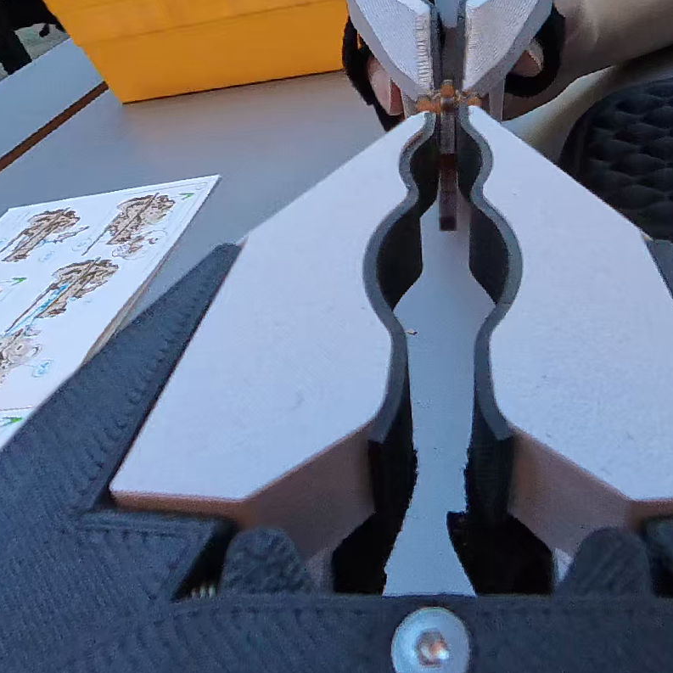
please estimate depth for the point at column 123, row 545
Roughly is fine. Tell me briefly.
Approximately 71 mm.
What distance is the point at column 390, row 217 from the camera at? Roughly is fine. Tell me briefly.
I'd say 99 mm.
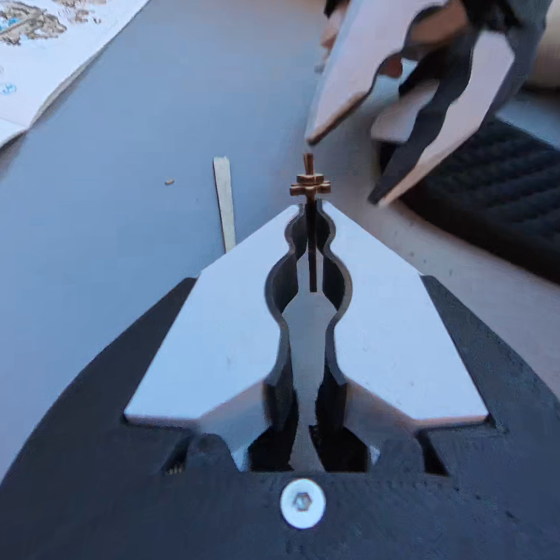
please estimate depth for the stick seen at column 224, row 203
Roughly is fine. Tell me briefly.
Approximately 197 mm.
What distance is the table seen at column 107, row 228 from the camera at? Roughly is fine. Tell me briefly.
I'd say 179 mm.
